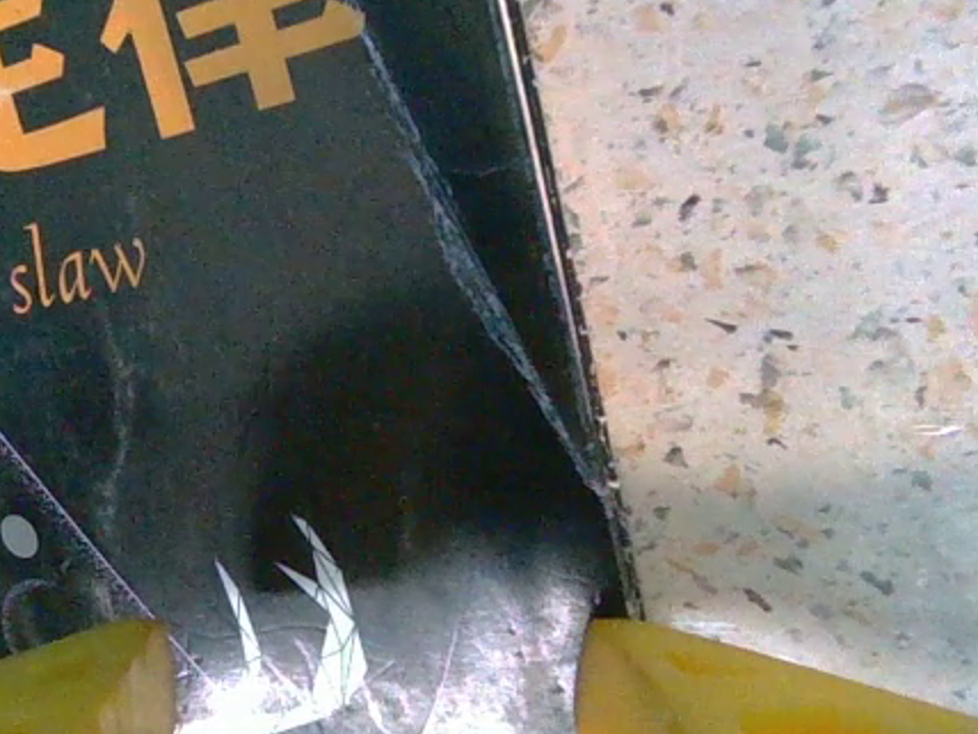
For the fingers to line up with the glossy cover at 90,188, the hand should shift three centimetres to the left.
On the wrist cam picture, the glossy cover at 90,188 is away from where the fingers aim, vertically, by four centimetres up.
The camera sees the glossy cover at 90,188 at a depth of ten centimetres.
